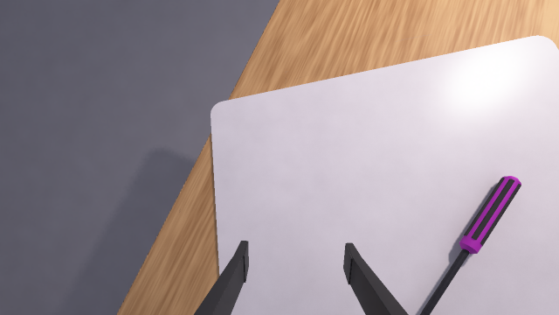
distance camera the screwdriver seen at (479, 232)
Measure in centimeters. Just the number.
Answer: 21.0
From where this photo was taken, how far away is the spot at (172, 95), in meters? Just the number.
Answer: 1.100
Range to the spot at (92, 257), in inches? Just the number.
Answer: 36.9
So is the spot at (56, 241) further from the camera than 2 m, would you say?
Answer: no
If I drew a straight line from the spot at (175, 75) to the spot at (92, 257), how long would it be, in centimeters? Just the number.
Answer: 76.8
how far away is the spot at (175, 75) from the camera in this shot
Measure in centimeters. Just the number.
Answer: 113.1
